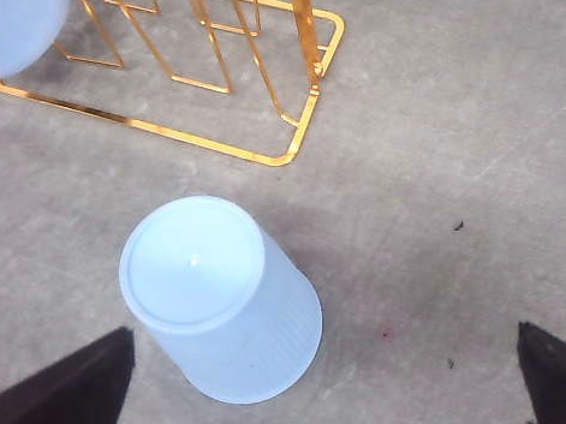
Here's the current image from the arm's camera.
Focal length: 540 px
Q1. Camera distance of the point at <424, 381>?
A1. Depth: 28.2 centimeters.

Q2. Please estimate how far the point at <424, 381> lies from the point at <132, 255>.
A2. Somewhere around 16.5 centimeters.

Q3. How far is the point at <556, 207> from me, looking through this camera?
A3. Estimated at 31.1 centimeters.

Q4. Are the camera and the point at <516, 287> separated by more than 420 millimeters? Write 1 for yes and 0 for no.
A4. 0

